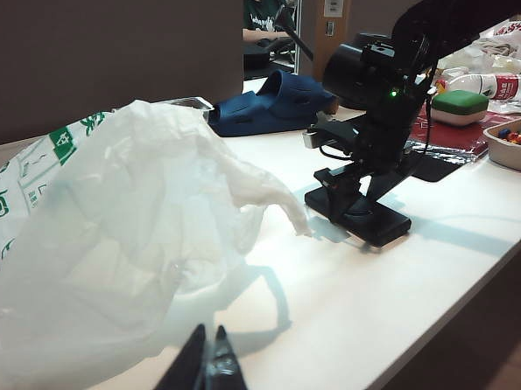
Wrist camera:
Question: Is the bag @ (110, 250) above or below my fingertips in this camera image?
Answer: above

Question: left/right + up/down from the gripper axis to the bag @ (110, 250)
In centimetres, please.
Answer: left by 10.1 / down by 12.1

